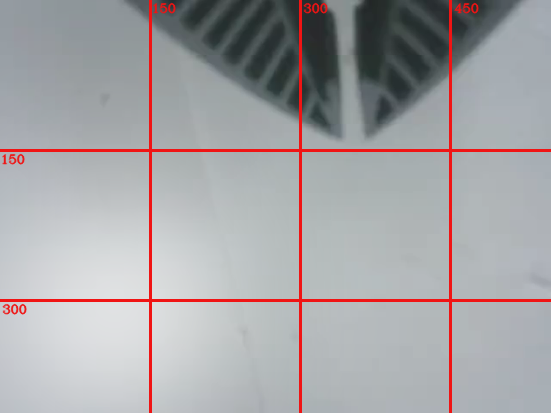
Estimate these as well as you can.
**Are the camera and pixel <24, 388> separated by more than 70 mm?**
yep

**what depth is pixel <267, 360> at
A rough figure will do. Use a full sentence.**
Pixel <267, 360> sits 149 mm from the camera.

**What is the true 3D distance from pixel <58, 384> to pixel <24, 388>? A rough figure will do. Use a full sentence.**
The segment joining pixel <58, 384> and pixel <24, 388> has a length of 15 mm.

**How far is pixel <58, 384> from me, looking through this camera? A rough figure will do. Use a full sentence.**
The range from the camera to pixel <58, 384> is 154 mm.

